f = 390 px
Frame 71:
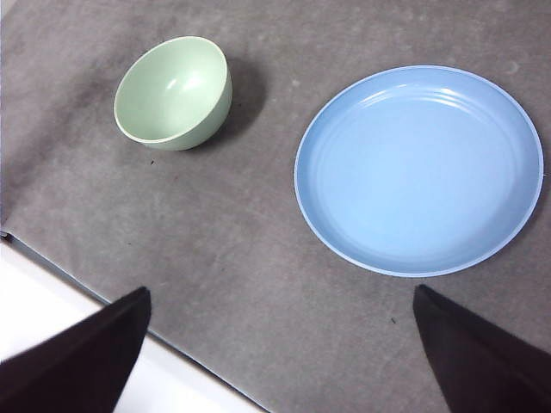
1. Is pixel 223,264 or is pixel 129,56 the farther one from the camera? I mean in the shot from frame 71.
pixel 129,56
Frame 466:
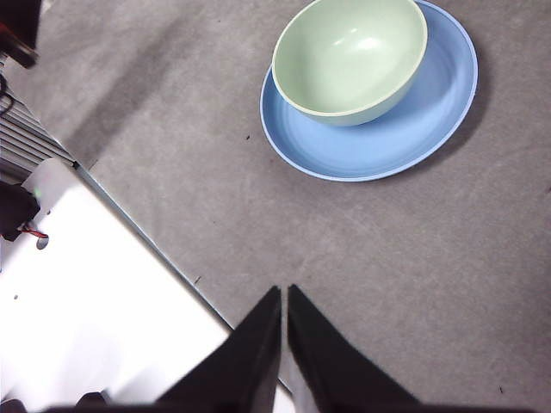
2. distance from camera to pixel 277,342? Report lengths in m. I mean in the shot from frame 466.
0.105
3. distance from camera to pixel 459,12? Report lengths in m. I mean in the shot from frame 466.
0.384
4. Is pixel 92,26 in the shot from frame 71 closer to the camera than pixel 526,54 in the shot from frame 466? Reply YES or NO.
NO.
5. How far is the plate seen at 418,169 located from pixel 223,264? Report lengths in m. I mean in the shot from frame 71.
0.202
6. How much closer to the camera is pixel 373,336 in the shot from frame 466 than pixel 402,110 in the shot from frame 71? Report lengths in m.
0.065
